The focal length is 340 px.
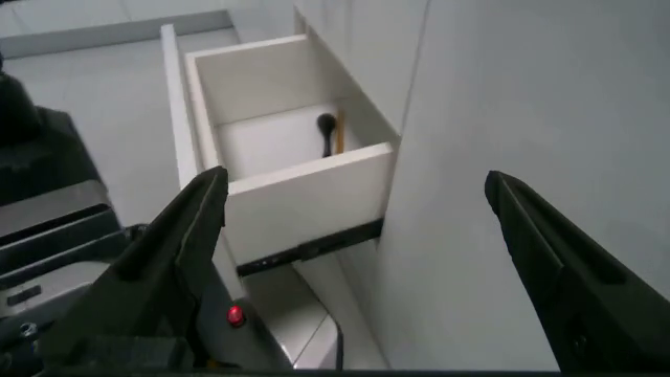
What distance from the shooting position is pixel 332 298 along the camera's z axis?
0.798 m

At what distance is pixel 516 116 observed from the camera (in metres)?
0.224

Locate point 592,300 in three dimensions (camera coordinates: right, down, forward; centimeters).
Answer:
(5.5, 2.4, 7.2)

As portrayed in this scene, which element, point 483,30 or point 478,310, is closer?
point 483,30

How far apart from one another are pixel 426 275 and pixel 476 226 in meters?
0.123

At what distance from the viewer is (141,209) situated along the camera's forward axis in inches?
42.60

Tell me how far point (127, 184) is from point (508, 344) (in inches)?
46.24

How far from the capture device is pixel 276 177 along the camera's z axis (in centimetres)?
36.3

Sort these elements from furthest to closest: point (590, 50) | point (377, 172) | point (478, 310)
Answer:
1. point (377, 172)
2. point (478, 310)
3. point (590, 50)

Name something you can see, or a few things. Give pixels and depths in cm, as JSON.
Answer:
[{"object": "drawer", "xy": [304, 199], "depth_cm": 39.8}, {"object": "spoon", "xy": [326, 123], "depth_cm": 59.8}]

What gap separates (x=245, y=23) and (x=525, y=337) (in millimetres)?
1164

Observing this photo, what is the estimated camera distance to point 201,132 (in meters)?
0.435

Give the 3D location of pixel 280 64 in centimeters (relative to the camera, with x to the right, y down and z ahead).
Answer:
(-9.2, -21.7, 59.6)

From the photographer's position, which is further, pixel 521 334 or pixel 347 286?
pixel 347 286

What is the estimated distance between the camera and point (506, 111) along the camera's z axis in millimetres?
231

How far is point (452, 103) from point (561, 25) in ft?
0.334

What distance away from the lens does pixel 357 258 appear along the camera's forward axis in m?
0.633

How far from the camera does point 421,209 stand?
0.369 m
